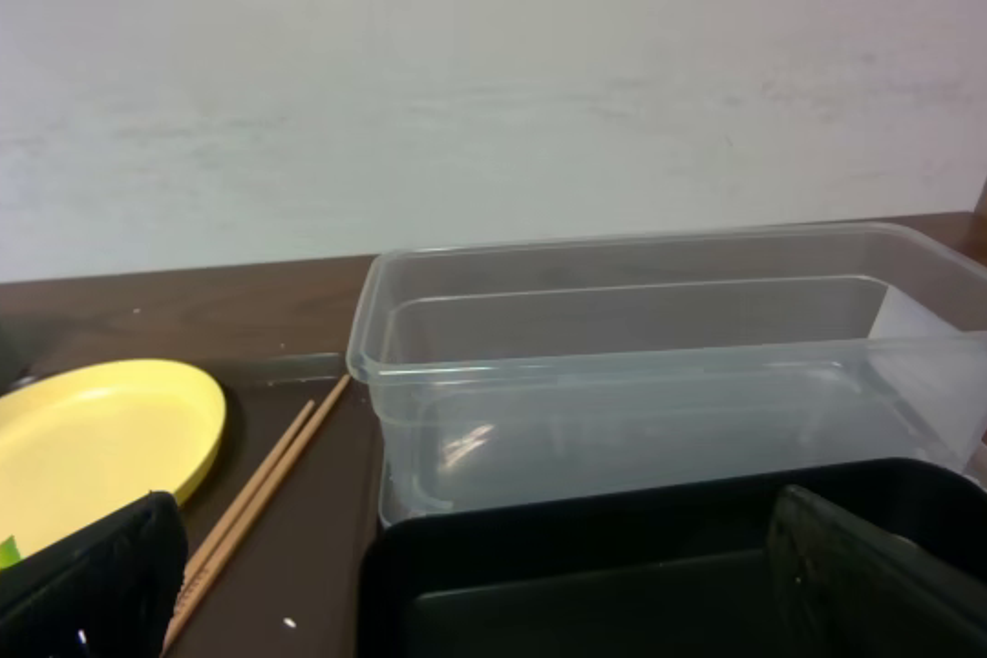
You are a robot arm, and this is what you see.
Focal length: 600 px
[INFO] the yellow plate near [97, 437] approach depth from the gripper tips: 24.6 cm
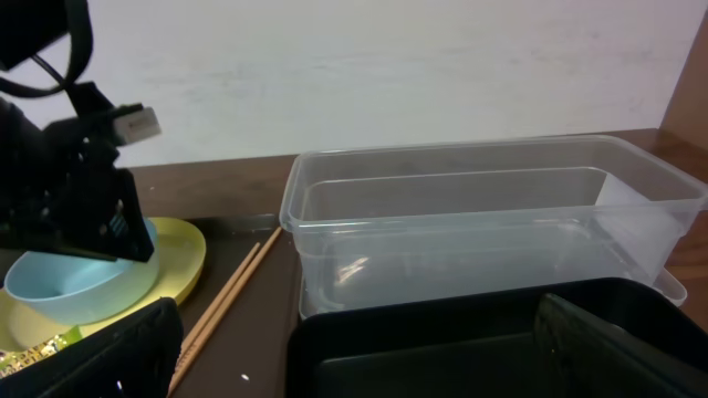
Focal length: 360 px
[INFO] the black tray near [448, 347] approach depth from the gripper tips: 12.5 cm
